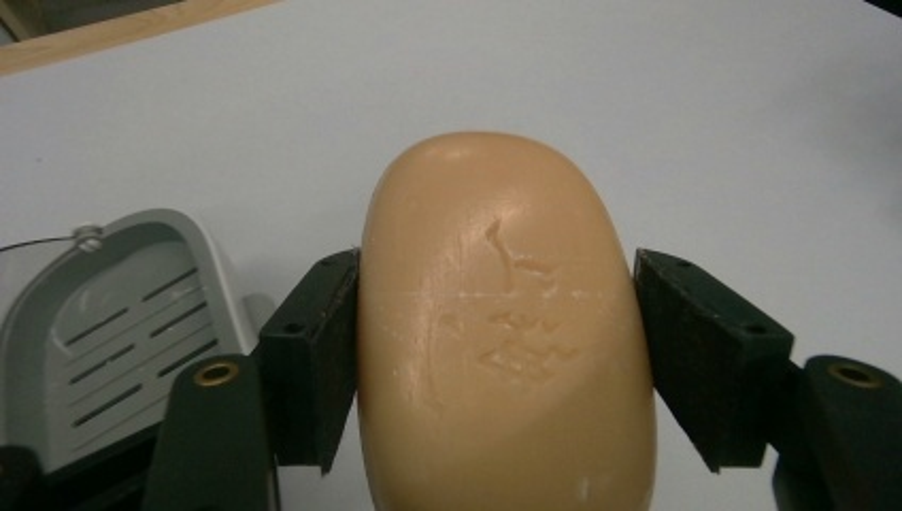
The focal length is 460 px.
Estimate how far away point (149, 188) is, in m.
0.248
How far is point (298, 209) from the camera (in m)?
0.244
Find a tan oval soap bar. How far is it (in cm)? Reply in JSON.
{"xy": [509, 407], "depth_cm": 7.5}
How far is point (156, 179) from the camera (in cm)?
25.2
